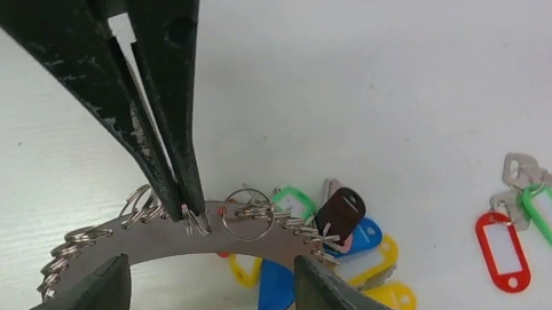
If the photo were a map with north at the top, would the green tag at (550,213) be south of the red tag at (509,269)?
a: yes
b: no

b

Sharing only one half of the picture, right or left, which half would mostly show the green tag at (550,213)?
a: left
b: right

b

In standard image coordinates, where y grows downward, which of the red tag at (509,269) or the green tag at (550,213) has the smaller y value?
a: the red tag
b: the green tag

b

